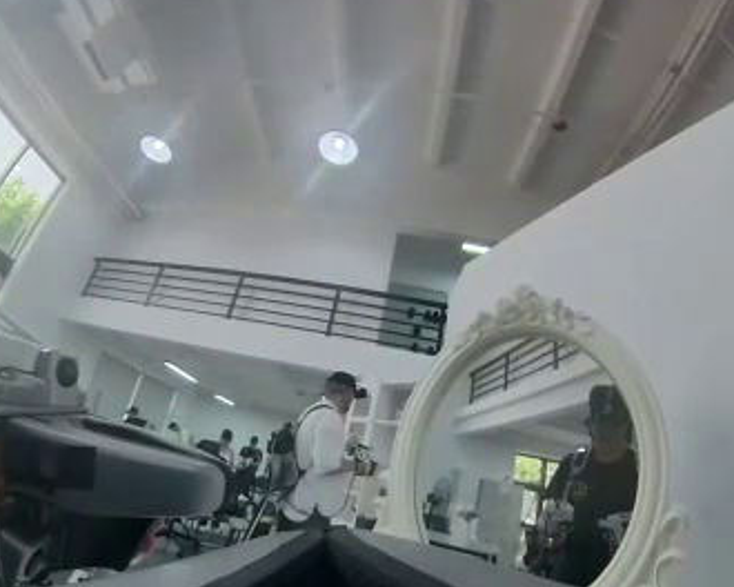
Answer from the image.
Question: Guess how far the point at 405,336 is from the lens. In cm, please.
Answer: The depth is 427.7 cm.

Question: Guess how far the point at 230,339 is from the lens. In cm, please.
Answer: The depth is 415.9 cm.

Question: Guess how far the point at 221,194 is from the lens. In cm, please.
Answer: The depth is 546.6 cm.

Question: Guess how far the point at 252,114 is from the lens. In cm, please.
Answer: The depth is 432.1 cm.

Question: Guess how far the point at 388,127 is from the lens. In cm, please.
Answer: The depth is 457.1 cm.

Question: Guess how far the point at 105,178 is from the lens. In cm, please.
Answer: The depth is 462.4 cm.

